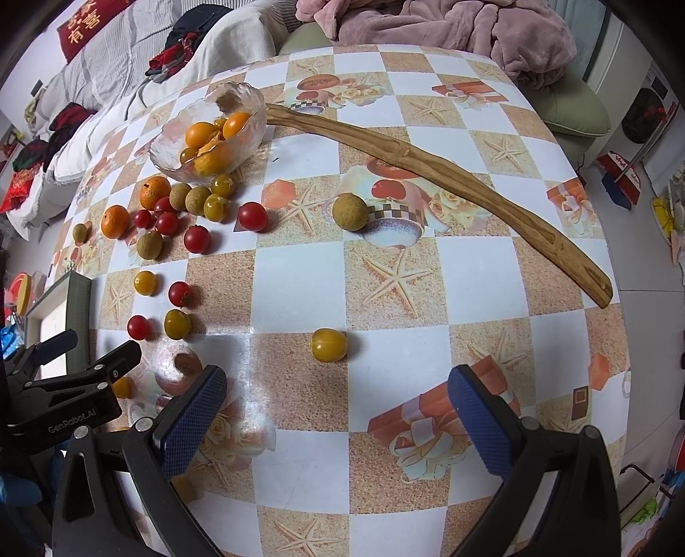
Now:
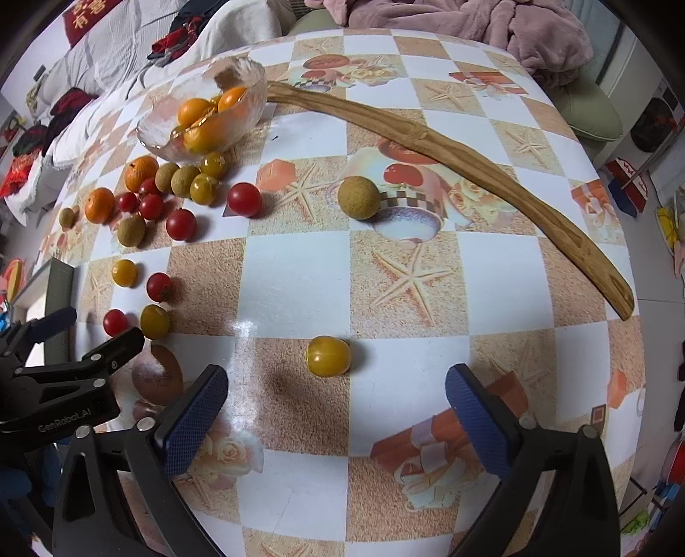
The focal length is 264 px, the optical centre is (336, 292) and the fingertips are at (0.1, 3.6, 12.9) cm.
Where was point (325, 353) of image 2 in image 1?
[326, 342]
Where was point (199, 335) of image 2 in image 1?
[217, 334]
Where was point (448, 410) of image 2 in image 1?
[433, 390]
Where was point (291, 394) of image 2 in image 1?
[299, 380]
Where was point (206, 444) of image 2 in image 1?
[224, 429]
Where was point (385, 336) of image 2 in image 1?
[376, 328]
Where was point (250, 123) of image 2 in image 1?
[253, 147]
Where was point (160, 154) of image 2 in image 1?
[172, 176]
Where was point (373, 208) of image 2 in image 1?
[363, 221]
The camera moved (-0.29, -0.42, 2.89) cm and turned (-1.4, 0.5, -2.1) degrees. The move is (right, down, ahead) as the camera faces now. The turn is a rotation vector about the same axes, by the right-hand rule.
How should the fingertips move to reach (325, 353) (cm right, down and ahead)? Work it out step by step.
Match in image 1: (326, 342)
Lens distortion: too large to triangulate
Depth by eye ≈ 11.9 cm
Right of the camera = (x - centre x) · depth / focal length = (325 - 336) · 11.9 / 264 = -0.5 cm
Down from the camera = (y - centre y) · depth / focal length = (353 - 292) · 11.9 / 264 = 2.7 cm
From the fingertips = (right, down, depth) - fingertips = (-0.5, 2.7, 11.9) - (0.1, 3.6, 12.9) = (-0.6, -0.9, -1.0) cm
Between the fingers? maybe
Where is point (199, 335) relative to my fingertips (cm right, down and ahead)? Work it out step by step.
Match in image 1: (217, 334)
Lens distortion: too large to triangulate
Depth by eye ≈ 14.7 cm
Right of the camera ≈ -8.5 cm
Down from the camera ≈ 2.6 cm
From the fingertips = (right, down, depth) - fingertips = (-8.5, 2.6, 14.7) - (0.1, 3.6, 12.9) = (-8.6, -1.0, 1.8) cm
Between the fingers? no
